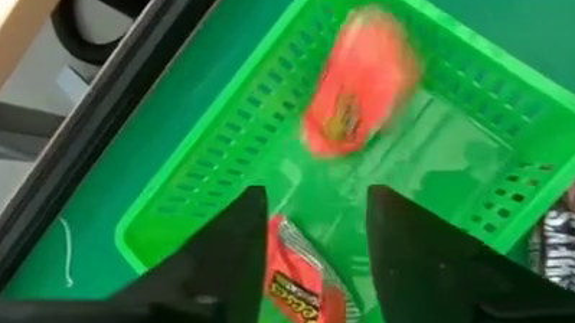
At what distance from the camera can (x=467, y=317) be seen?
63 mm

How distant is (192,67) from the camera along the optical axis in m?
0.254

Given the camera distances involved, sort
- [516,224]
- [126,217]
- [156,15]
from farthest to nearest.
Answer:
1. [156,15]
2. [126,217]
3. [516,224]

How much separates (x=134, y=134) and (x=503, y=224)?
0.193 meters

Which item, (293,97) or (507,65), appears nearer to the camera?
(507,65)

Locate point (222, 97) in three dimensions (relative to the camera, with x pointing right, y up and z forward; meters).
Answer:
(-0.026, 0.026, 0.183)

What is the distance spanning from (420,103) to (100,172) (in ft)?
0.595

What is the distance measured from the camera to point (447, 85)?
0.199 meters

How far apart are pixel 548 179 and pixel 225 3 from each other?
0.588ft

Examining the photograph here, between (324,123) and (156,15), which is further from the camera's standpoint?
(156,15)

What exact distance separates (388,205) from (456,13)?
0.154 metres

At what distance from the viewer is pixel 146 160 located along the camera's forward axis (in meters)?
0.259

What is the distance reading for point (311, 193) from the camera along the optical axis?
227 mm

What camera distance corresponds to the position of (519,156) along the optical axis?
19.2cm

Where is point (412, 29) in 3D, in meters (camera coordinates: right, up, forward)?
(0.048, 0.051, 0.179)

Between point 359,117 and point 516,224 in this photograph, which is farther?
point 359,117

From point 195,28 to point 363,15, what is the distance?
106mm

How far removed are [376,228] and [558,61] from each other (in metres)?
0.153

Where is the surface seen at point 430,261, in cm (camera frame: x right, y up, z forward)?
(2.1, -1.5, 7.3)

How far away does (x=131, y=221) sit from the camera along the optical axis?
0.192m

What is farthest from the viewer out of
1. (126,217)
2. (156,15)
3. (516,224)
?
(156,15)

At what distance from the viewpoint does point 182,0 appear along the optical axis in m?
0.243

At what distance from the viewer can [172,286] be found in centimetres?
6.1
